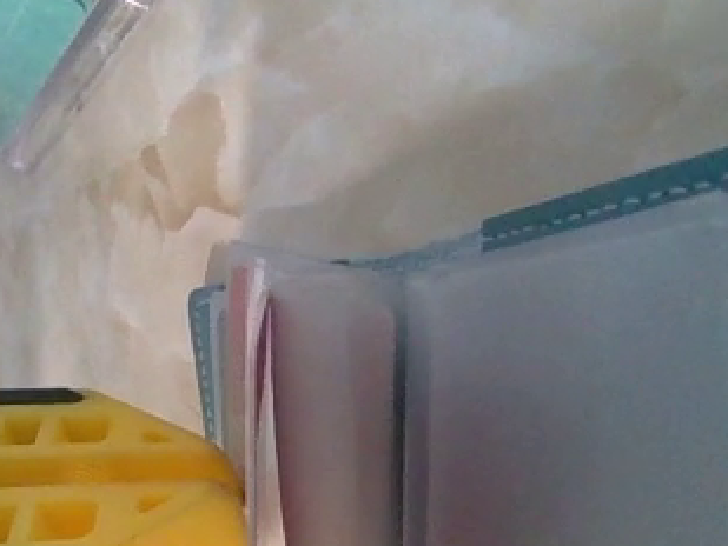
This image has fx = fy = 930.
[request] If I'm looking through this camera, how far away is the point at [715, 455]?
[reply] 3.7 in.
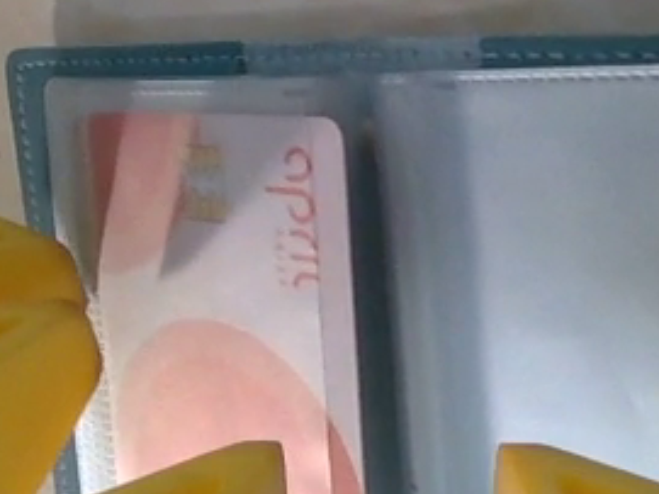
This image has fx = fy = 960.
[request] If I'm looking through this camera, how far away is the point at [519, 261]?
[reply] 4.9 in.
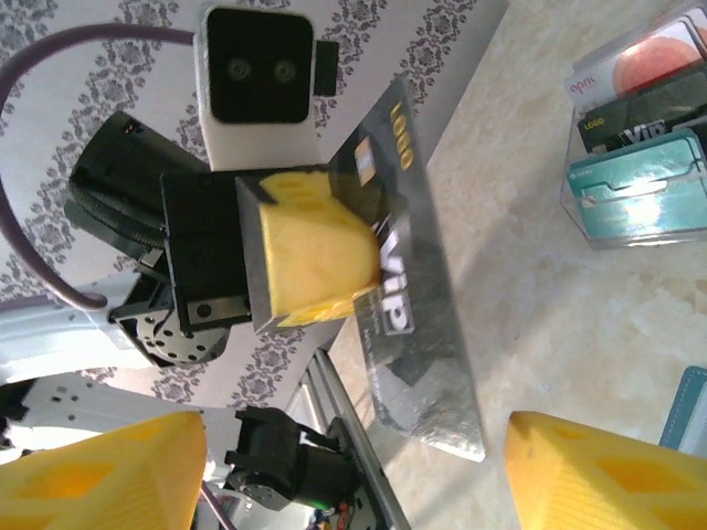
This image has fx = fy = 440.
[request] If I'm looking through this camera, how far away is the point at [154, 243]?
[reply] 9.7 in.
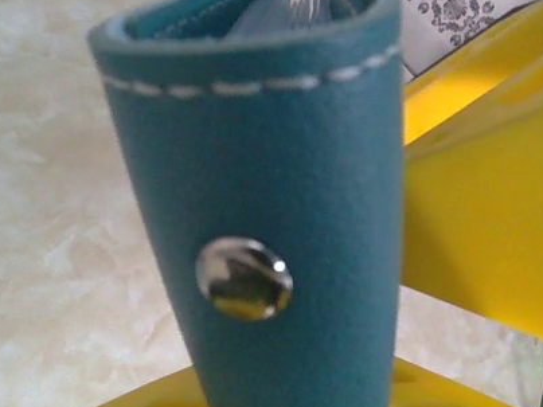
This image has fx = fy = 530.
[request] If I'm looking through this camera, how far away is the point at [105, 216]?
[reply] 11.9 in.
